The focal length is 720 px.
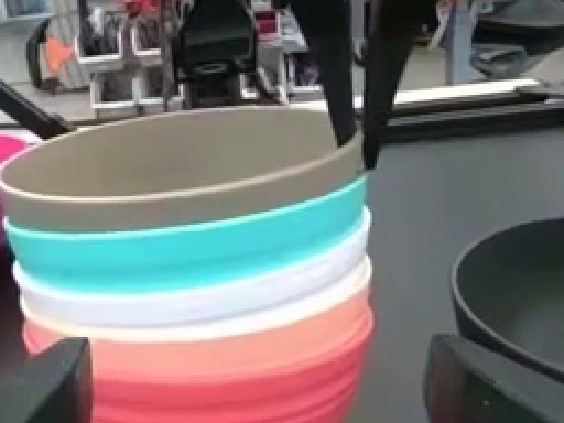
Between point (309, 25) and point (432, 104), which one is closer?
point (309, 25)

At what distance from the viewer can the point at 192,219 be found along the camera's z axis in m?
0.217

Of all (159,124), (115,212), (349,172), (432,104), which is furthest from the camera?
(432,104)

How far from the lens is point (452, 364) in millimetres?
99

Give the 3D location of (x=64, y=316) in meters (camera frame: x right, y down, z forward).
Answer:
(-0.073, 0.035, 0.231)

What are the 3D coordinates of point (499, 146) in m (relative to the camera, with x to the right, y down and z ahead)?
(0.196, -0.059, 0.693)

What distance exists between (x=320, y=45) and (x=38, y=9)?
5574 mm

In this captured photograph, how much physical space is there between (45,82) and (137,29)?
177.1 centimetres

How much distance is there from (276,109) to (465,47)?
2.628 m

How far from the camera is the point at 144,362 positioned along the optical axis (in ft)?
0.738

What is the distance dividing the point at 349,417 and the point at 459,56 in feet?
8.555

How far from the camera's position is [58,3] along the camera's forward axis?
8.303 ft

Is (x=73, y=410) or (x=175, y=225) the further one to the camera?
(x=175, y=225)

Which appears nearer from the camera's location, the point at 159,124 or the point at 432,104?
the point at 159,124

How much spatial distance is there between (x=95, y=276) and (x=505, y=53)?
3156 mm

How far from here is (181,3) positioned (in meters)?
0.653

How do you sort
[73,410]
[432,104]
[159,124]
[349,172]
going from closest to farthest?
[73,410]
[349,172]
[159,124]
[432,104]

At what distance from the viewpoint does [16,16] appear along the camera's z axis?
17.384 ft

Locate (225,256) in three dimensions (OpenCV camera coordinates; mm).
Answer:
(-18, 14, 221)

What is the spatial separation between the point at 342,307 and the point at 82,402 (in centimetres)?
15.7

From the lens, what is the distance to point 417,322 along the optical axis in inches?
16.92

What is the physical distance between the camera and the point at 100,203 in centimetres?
21.6

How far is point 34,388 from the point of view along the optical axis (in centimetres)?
8.1
